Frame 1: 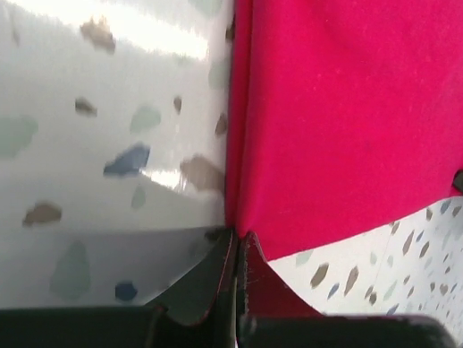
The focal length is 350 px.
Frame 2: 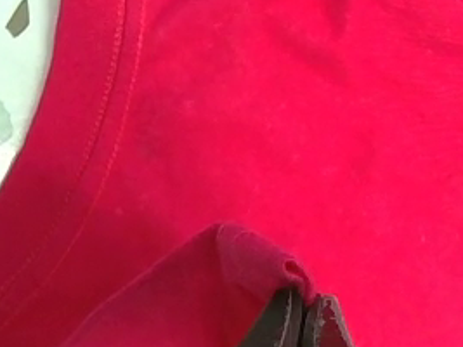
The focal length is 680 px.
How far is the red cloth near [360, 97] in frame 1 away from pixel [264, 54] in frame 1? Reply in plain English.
0.065 m or so.

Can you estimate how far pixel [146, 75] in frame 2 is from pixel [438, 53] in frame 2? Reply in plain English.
Looks like 0.124 m.

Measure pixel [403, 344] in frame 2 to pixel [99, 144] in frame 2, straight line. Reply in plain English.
The distance is about 0.163 m.

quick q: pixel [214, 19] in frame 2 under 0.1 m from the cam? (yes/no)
no

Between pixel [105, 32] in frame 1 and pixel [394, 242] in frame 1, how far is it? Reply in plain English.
It's about 0.233 m.

